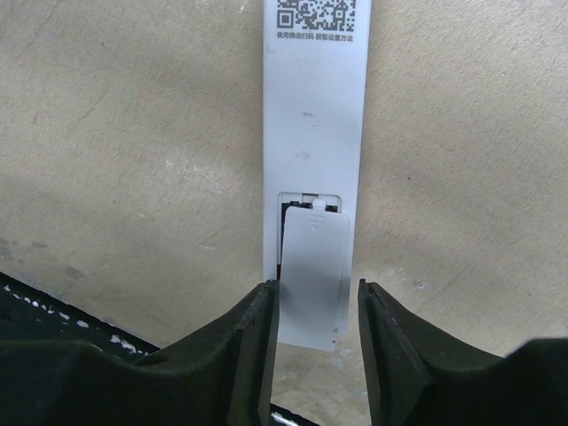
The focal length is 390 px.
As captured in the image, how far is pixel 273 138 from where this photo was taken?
138 millimetres

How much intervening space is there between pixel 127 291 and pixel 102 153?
0.216 ft

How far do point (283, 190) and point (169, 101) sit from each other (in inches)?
2.43

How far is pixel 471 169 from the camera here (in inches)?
5.91

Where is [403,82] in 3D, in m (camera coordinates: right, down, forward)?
(0.046, -0.050, 0.145)

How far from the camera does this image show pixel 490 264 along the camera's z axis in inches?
6.31

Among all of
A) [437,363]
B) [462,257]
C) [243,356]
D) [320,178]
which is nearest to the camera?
[437,363]

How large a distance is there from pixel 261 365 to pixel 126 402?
0.066 metres

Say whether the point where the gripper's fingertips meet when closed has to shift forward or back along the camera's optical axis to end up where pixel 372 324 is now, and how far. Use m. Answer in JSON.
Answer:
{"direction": "back", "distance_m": 0.034}

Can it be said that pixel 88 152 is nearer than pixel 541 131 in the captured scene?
No

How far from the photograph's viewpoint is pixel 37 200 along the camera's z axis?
7.25 inches

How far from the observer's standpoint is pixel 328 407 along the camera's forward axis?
19.6cm

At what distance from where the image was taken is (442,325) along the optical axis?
0.566 feet

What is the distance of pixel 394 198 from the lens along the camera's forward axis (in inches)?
6.24

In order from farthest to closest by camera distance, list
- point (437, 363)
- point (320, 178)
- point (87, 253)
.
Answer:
point (87, 253) > point (320, 178) > point (437, 363)

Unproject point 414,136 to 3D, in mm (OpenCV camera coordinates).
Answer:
(52, -31, 150)

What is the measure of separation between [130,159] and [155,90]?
32mm

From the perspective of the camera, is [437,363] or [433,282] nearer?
[437,363]

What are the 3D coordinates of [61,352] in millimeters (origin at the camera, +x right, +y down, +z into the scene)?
(-19, 12, 35)

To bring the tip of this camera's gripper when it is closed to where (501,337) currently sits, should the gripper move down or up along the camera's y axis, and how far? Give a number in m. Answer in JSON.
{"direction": "down", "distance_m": 0.030}

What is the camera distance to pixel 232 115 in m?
0.159

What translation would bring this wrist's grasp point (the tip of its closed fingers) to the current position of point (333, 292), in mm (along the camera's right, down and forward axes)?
(6, 3, 4)

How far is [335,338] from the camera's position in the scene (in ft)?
0.515

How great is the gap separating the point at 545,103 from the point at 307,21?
0.096 metres

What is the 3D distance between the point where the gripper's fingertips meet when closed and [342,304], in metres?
0.014

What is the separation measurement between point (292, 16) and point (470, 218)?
0.105m

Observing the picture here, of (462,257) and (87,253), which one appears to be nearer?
(462,257)
